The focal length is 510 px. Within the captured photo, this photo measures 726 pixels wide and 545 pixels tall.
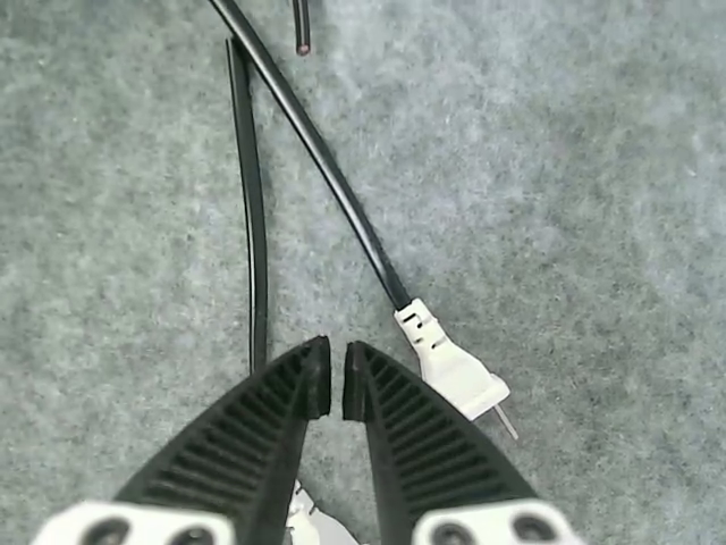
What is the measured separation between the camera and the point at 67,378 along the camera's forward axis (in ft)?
0.49

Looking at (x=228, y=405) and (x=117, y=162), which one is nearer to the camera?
(x=228, y=405)

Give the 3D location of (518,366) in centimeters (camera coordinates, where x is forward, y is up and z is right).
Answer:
(16.8, -3.2, 5.2)

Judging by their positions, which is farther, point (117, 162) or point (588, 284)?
point (588, 284)

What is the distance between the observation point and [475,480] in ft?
0.29

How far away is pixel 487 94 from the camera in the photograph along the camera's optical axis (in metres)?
0.16

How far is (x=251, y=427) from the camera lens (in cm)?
9.8

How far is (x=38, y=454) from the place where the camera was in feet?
0.50

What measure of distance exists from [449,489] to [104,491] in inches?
4.66

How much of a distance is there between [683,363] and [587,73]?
4.01 inches

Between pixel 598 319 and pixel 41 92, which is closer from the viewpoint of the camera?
pixel 41 92

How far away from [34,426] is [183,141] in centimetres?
9.4

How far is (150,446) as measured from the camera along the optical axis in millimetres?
156

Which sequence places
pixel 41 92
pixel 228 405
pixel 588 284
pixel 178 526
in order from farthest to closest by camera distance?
pixel 588 284
pixel 41 92
pixel 228 405
pixel 178 526

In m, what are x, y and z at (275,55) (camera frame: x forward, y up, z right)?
(0.148, 0.061, -0.024)

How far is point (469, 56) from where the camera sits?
155mm

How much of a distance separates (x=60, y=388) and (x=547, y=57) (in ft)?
0.57

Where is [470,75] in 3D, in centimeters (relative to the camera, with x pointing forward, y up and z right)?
(15.5, 5.8, 3.3)

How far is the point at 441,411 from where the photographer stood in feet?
0.34

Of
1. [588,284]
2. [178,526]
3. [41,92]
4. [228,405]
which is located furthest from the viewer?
[588,284]

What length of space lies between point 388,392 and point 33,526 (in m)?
0.12

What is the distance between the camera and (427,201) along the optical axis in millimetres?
158

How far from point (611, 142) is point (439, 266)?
0.07 m
